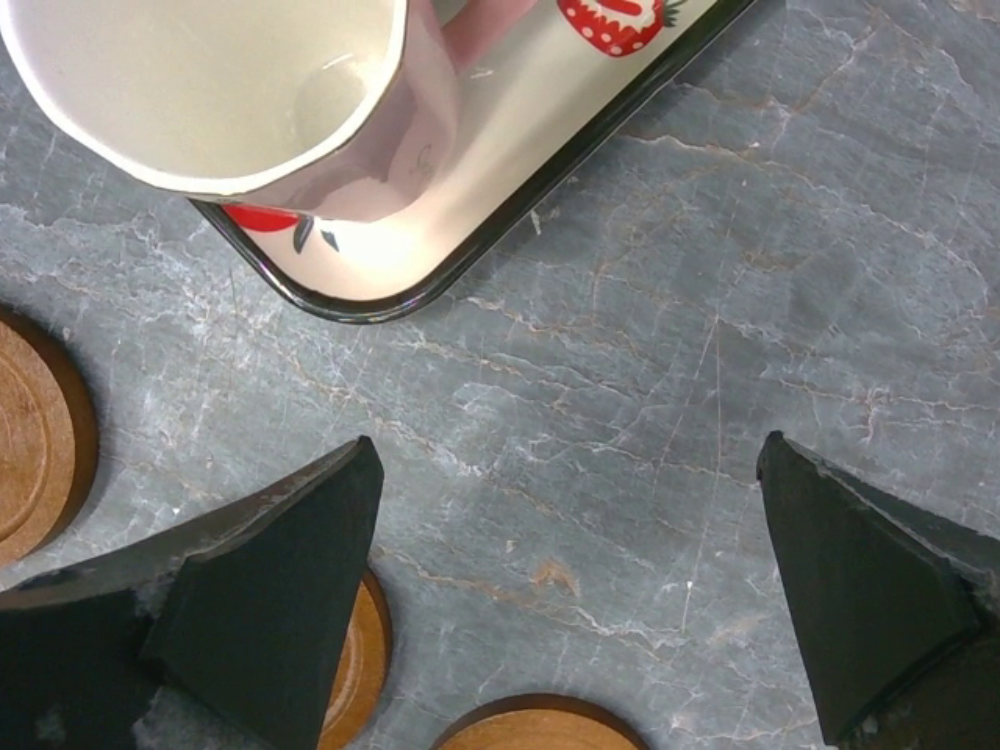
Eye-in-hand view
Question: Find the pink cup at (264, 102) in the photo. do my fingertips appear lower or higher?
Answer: The fingertips are lower in the photo.

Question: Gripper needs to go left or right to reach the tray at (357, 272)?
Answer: Left for the tray at (357, 272).

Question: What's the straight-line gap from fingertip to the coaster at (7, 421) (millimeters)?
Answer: It's 237 millimeters.

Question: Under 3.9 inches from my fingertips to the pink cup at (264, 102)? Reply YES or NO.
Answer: NO.

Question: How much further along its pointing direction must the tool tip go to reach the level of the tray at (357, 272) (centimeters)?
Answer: Still 10.7 centimeters.

